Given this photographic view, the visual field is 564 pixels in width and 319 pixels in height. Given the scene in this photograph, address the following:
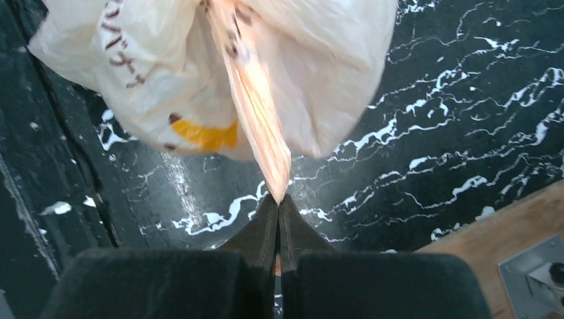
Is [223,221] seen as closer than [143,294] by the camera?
No

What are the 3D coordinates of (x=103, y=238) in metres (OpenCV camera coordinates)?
(-0.199, 0.084, 0.318)

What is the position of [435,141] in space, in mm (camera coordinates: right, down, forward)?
(197, -27, 369)

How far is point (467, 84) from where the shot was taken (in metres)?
0.37

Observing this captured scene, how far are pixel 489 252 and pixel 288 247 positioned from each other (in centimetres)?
41.6

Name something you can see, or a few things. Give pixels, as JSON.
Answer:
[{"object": "bag", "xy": [204, 135]}]

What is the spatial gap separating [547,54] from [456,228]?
0.870 ft

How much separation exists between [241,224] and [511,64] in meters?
0.41

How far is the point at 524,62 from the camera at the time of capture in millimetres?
381

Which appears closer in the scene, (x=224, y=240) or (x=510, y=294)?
(x=224, y=240)

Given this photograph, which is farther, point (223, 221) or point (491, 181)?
point (491, 181)

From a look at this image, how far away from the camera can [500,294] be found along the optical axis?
0.39 m

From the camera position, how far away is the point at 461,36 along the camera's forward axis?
36.5 cm

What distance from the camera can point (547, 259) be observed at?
389 millimetres

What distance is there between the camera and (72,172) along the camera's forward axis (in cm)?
30.9

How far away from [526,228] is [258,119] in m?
0.44

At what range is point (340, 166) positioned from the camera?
35.2 centimetres

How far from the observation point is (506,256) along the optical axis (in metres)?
0.38
